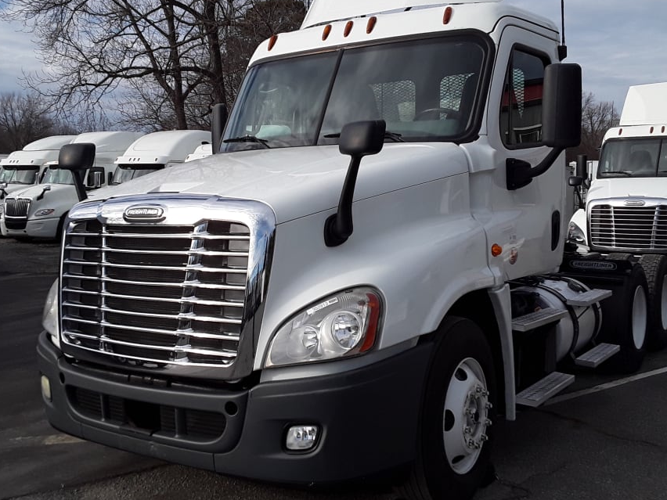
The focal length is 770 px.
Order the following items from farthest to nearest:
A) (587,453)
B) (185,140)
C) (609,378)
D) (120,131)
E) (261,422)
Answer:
(120,131) > (185,140) > (609,378) > (587,453) > (261,422)

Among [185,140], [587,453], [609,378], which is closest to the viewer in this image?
[587,453]

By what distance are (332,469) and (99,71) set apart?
74.3 feet

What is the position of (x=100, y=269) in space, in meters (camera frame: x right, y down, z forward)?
(-1.12, 0.09, 3.68)

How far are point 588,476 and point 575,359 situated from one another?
1.67m

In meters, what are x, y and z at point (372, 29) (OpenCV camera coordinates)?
(0.25, -1.41, 4.90)

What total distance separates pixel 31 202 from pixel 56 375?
1836cm

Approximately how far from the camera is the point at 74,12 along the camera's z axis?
913 inches

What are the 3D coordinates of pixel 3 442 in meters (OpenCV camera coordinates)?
(-2.19, 1.28, 5.09)

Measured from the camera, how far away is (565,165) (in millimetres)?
5593

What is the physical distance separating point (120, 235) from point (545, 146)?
2622 mm

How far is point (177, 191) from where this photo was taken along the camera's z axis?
144 inches

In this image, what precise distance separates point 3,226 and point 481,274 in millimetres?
20101

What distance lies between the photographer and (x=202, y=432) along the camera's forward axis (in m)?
3.37

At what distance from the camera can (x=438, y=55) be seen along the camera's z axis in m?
4.66

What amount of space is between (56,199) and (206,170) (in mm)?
18403

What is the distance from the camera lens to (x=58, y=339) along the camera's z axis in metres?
3.92

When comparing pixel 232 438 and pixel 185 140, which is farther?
pixel 185 140

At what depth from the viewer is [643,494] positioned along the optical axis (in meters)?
4.30

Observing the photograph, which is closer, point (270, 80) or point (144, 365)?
point (144, 365)

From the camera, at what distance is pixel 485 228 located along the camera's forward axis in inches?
170

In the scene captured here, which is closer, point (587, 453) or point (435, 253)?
point (435, 253)

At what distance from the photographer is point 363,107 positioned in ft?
15.2
